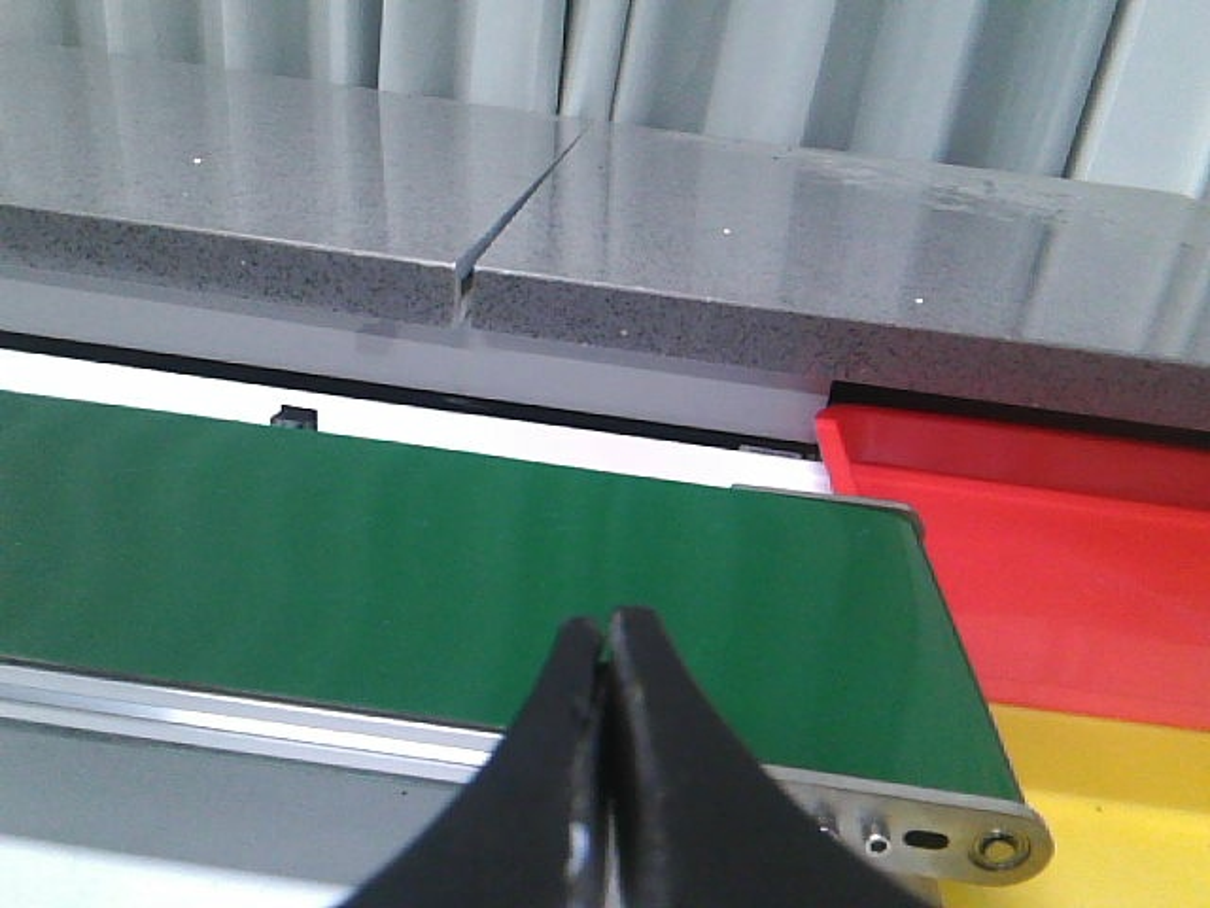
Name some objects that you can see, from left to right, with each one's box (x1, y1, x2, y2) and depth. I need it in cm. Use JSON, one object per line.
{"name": "green metal panel", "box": [0, 393, 1019, 800], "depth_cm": 30.8}
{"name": "red plastic bin", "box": [817, 405, 1210, 730], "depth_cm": 48.5}
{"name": "yellow plastic bin", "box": [943, 706, 1210, 908], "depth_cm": 34.1}

